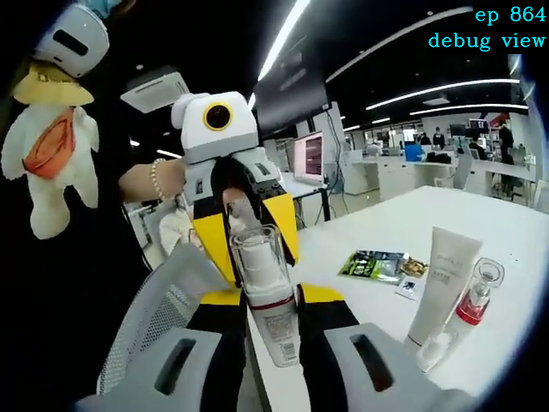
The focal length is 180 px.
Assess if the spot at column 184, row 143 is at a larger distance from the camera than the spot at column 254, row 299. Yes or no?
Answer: yes
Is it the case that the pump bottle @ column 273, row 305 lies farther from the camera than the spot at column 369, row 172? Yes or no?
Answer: no
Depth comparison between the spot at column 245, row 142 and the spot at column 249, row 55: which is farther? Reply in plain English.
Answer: I think the spot at column 249, row 55.
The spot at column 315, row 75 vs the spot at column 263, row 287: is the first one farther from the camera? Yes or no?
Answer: yes
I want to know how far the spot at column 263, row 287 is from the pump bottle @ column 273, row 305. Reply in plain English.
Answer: That's roughly 0.5 inches.
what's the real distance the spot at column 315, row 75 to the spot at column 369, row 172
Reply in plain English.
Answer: It's about 140.4 inches.
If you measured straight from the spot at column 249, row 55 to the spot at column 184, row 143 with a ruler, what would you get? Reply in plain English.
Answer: Straight line: 116.4 inches.
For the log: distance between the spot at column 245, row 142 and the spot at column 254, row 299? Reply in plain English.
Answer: Around 5.7 inches, point to point.
